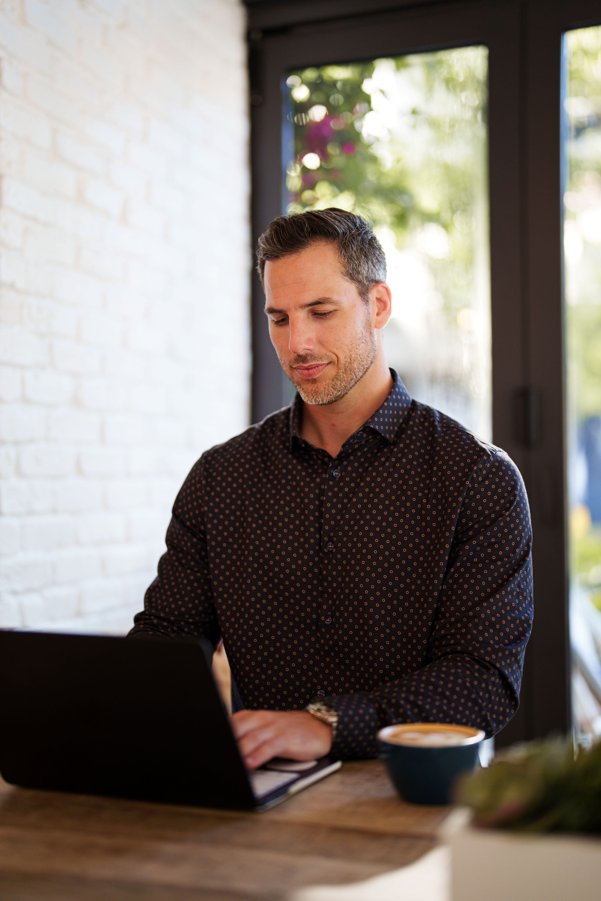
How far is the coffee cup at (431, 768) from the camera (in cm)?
177.6
